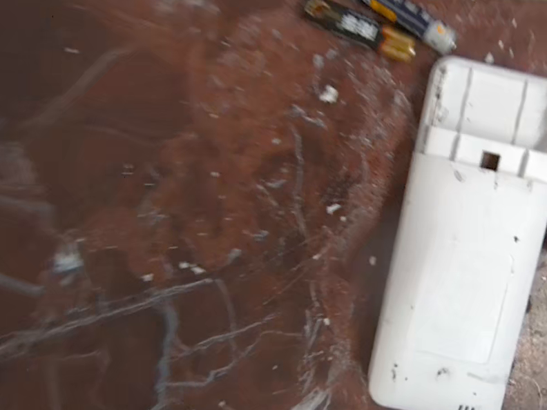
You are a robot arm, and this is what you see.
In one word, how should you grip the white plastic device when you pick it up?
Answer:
Gently
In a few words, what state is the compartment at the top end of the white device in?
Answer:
Open and uncovered
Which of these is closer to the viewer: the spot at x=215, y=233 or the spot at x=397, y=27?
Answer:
The spot at x=397, y=27
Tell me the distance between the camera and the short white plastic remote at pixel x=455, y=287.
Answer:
6.4 inches
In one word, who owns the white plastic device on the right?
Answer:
Unknown
